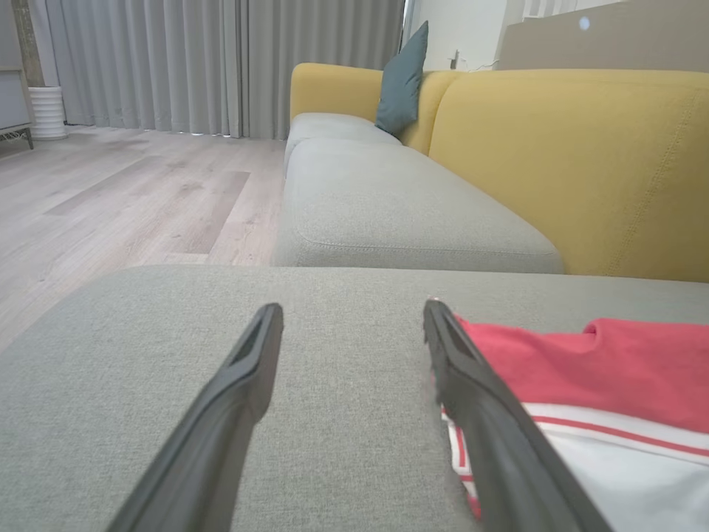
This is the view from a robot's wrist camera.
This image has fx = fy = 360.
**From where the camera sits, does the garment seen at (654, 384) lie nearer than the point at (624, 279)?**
yes

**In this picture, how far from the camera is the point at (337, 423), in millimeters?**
I'd estimate 242 millimeters.

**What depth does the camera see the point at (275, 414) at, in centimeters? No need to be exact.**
Somewhere near 24 centimeters.

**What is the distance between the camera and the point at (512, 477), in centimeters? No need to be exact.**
Depth: 6 centimeters.

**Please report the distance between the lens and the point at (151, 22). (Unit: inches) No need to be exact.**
120 inches.

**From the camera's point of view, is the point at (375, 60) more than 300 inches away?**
no

